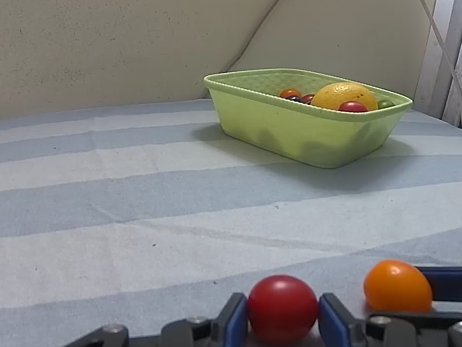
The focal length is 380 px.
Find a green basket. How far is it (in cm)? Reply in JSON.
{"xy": [303, 132], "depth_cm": 29.3}
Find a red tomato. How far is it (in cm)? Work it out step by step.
Position in the image: (283, 307)
Edge pixels: (282, 275), (282, 345)
Apparent size = 345 - 275 = 70 px
Physical size ≈ 2.9 cm
Distance from the camera = focal length × physical size / apparent size = 380 × 2.9 / 70 = 15.7 cm
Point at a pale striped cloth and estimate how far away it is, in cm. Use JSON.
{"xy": [17, 236], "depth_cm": 18.3}
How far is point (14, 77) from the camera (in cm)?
36.1
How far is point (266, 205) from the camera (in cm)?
25.0
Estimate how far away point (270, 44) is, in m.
0.51
